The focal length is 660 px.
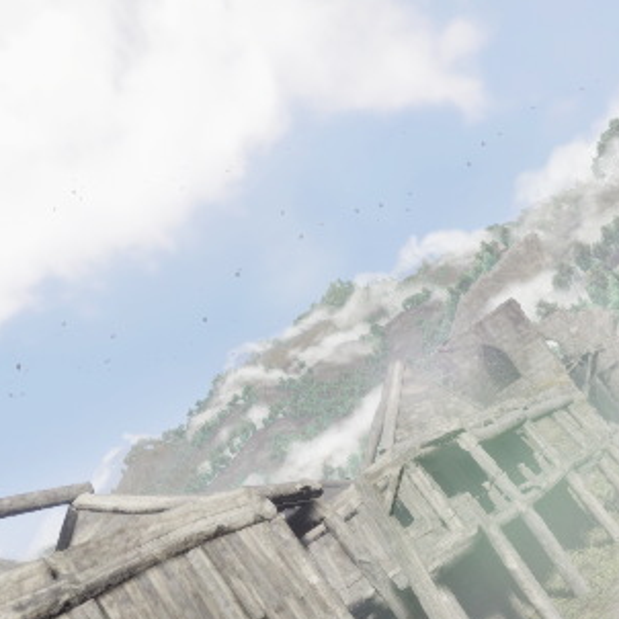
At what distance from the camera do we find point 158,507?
14606 millimetres

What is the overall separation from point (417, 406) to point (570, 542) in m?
7.55

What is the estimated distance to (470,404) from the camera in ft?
85.4

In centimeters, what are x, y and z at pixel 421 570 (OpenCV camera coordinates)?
(209, 483, 1181)

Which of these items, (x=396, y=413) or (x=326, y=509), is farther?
(x=396, y=413)

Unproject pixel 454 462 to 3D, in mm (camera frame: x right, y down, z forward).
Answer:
(4894, 5161, 21489)

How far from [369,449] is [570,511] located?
28.3 ft

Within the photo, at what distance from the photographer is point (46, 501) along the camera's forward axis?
51.7 feet

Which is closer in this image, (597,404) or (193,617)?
(193,617)

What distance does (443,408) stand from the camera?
2427 centimetres

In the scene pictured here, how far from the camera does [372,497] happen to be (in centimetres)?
1231

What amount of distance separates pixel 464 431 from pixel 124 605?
11203mm

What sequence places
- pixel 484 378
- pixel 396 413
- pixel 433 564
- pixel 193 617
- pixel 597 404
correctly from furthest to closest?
pixel 597 404
pixel 484 378
pixel 396 413
pixel 433 564
pixel 193 617

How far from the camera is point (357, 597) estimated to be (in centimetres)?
2023

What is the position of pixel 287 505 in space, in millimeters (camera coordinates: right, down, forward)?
(-428, 4476, 14838)

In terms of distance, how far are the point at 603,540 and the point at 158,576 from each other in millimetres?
16893

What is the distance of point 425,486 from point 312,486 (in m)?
5.08

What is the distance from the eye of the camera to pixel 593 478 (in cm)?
3498

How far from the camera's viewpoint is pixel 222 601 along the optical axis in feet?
36.6

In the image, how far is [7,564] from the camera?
10.1 metres

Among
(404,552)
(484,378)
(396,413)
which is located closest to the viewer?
(404,552)

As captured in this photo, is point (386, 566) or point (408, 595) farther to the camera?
point (386, 566)

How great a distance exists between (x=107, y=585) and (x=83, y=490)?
6960mm
